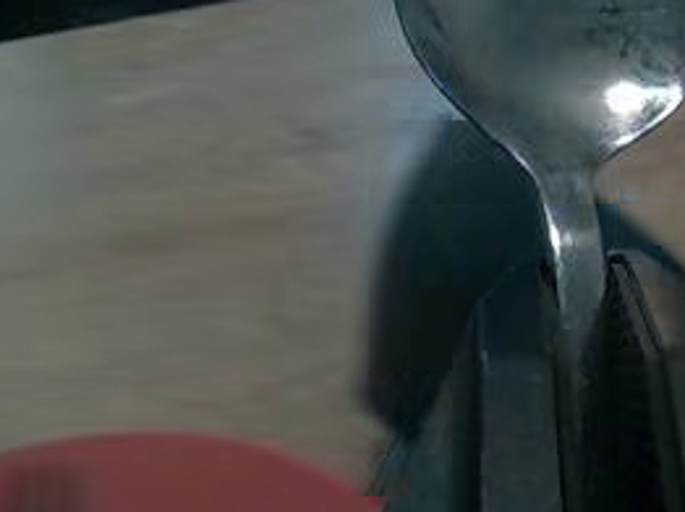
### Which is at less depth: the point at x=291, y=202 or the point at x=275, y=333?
the point at x=275, y=333

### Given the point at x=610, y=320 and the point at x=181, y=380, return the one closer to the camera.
the point at x=610, y=320

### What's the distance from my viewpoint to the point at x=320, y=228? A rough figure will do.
0.33 m

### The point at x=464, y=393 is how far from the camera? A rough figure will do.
0.08 m

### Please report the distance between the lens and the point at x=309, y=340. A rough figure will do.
0.29 m

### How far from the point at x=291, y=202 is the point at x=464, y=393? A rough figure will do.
0.27 m

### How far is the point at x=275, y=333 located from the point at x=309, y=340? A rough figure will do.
0.01 m

